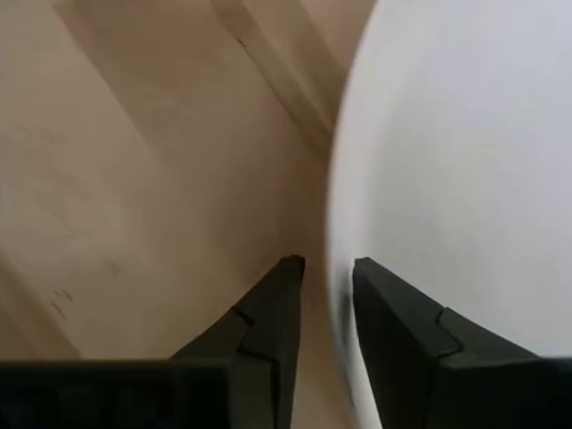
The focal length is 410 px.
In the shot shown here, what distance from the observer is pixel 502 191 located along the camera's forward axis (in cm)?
12.1

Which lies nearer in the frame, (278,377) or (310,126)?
(278,377)

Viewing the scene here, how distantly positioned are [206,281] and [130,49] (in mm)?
65

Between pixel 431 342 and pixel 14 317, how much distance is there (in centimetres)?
9.9

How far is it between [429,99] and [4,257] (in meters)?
0.121

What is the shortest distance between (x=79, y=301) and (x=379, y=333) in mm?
75

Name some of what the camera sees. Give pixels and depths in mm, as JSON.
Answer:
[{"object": "plate", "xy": [525, 200], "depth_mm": 122}]

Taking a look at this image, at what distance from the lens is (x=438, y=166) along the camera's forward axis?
4.60 inches

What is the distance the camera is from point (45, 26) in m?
0.105

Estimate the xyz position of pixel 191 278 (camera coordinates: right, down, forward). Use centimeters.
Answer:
(-2.5, 1.7, 10.9)

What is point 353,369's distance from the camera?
0.349 feet

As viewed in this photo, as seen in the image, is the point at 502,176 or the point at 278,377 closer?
the point at 278,377

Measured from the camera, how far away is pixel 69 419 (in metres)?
0.038

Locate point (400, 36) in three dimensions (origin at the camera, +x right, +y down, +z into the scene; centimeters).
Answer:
(3.3, -5.1, 11.5)

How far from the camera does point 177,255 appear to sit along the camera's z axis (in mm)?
109

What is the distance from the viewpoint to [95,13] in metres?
0.108

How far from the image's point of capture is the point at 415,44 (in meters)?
0.116
